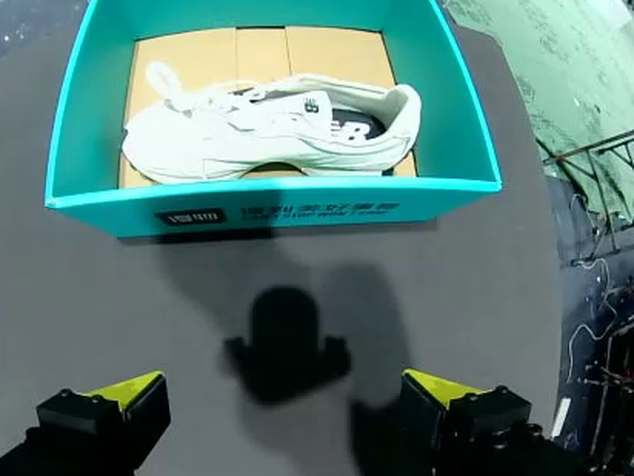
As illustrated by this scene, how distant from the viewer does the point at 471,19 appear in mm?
1540

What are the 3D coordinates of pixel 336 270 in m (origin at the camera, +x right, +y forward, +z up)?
(0.021, 0.353, -0.035)

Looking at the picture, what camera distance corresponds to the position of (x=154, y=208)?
0.729ft

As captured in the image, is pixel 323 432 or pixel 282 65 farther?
pixel 282 65

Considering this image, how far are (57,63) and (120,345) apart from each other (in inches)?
16.99

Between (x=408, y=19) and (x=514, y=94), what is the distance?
27.3 cm

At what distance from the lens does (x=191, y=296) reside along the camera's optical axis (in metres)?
0.32

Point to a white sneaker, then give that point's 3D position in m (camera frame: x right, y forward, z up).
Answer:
(277,130), at (-0.030, 0.251, 0.087)

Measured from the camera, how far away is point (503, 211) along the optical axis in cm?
41.4

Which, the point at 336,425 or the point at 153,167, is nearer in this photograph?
the point at 153,167

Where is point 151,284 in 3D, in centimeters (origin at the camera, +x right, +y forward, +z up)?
(-17.5, 31.3, -4.7)

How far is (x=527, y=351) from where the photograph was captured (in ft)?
1.28

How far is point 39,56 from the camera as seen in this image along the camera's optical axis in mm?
322

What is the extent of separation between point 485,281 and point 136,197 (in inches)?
15.93

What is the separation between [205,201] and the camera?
0.22 m

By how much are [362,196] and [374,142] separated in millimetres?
59

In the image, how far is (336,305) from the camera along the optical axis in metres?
0.35
